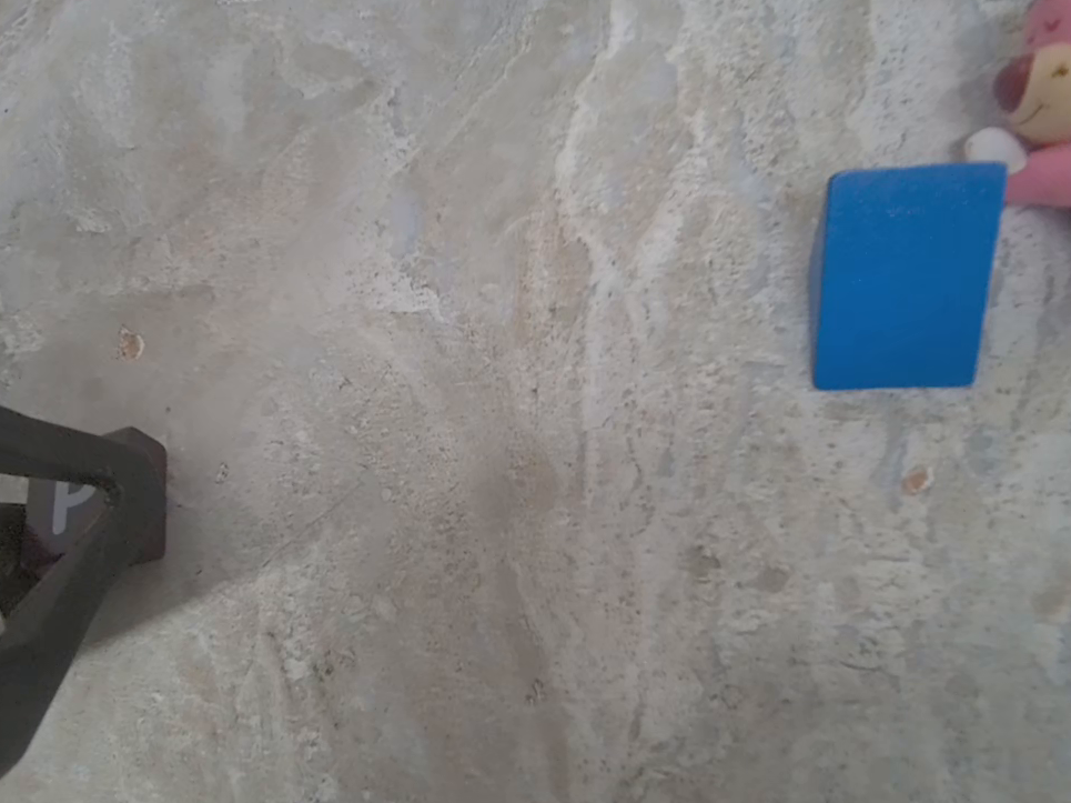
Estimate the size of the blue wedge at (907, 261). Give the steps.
Actual span ≈ 4.1 cm
Opposite edges: (907, 168), (907, 388)
Apparent span = 388 - 168 = 220 px
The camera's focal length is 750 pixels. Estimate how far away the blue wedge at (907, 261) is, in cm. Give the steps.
Depth = focal length · actual span / apparent span = 750 · 4.1 / 220 = 14.0 cm
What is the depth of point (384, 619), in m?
0.17
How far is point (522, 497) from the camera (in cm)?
17.0
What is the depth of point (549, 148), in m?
0.20
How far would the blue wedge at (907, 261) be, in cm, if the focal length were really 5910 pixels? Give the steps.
Depth = focal length · actual span / apparent span = 5910 · 4.1 / 220 = 110.1 cm
